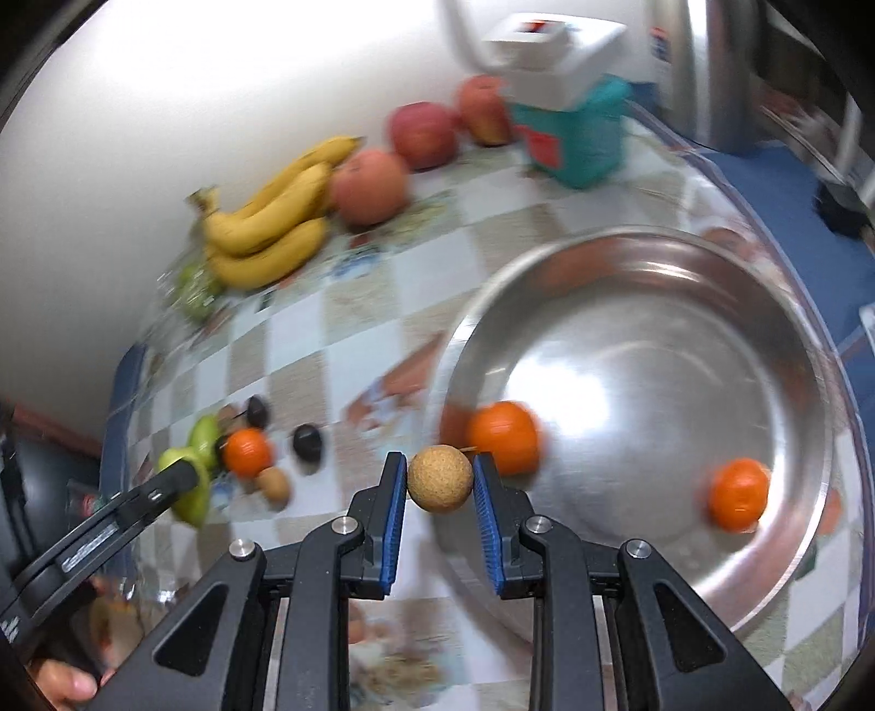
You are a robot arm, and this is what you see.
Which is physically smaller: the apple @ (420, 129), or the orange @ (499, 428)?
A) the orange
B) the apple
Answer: A
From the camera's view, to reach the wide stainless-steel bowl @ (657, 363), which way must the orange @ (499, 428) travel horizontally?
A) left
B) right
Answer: B
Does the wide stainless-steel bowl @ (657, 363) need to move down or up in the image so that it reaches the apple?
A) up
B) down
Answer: A
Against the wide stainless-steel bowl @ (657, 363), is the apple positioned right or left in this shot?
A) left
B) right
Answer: A
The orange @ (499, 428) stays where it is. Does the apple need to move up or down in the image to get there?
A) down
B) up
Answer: A
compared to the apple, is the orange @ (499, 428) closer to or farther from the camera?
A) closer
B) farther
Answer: A
